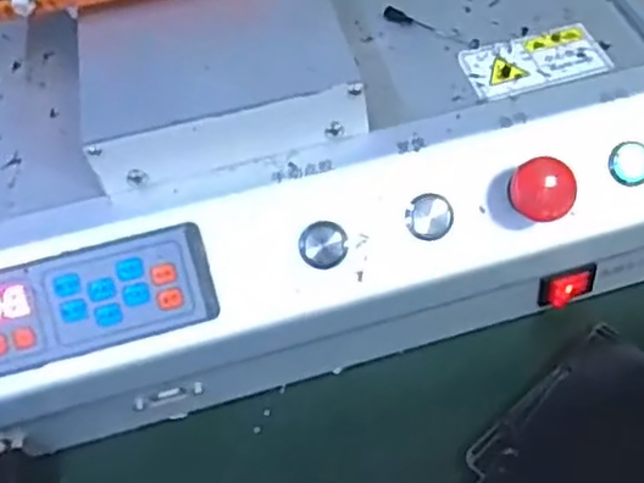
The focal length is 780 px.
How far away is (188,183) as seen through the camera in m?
0.354

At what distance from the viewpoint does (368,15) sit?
415mm

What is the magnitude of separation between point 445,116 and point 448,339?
13.1 centimetres

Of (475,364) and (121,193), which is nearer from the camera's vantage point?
(121,193)

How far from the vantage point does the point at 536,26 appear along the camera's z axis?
0.395 metres

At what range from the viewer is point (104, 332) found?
13.61 inches

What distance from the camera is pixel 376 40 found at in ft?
1.321

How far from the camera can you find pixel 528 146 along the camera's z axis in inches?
13.85

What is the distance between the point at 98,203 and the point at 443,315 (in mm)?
189

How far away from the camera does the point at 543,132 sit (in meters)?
0.353

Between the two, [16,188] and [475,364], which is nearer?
[16,188]

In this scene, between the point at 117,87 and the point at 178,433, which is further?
the point at 178,433

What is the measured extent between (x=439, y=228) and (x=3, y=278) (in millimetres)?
186

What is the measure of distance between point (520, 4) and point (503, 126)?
96mm

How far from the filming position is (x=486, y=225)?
13.88 inches

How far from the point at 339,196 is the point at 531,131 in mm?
94

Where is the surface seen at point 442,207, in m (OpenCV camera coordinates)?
(0.055, -0.015, 0.351)

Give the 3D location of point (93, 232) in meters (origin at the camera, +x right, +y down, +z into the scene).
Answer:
(-0.097, -0.004, 0.352)

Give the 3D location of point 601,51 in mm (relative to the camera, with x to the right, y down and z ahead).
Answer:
(139, -94, 374)

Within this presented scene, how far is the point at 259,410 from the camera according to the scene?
41.4 centimetres

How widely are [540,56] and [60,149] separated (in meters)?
0.234
